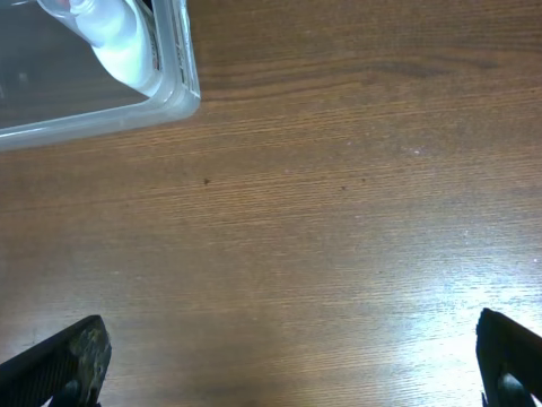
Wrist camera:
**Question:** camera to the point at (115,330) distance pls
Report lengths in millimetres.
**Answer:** 336 mm.

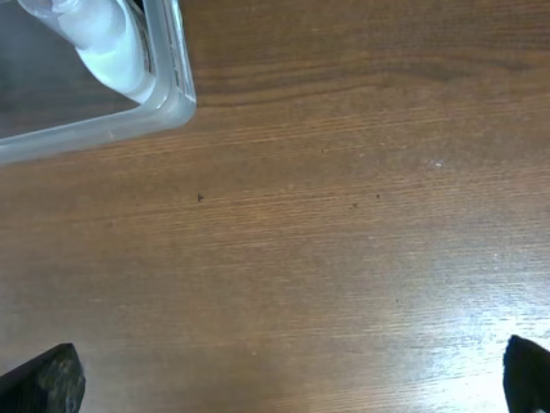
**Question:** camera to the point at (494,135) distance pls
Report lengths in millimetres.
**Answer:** 299 mm.

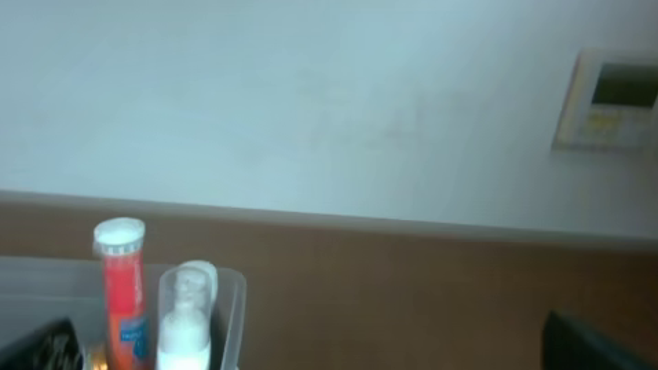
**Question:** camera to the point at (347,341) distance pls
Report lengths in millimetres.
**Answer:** 430 mm.

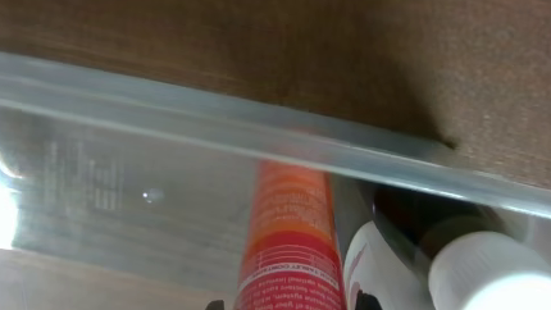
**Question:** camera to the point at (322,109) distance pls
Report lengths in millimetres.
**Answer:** 205 mm.

